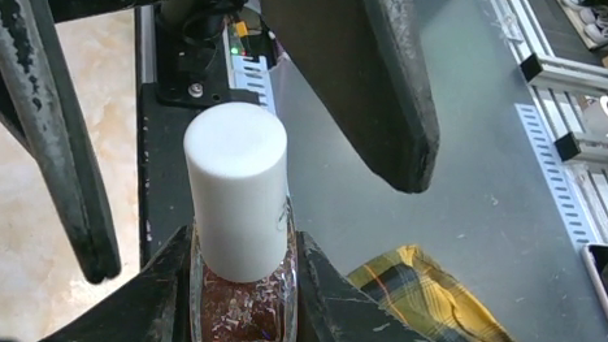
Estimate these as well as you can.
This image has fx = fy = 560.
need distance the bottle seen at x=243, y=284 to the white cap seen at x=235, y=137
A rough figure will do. 3 cm
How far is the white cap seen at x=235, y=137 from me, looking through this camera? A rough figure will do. 8 cm
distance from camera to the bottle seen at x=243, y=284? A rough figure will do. 10 cm
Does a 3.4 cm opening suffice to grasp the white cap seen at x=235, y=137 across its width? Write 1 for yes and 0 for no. 1
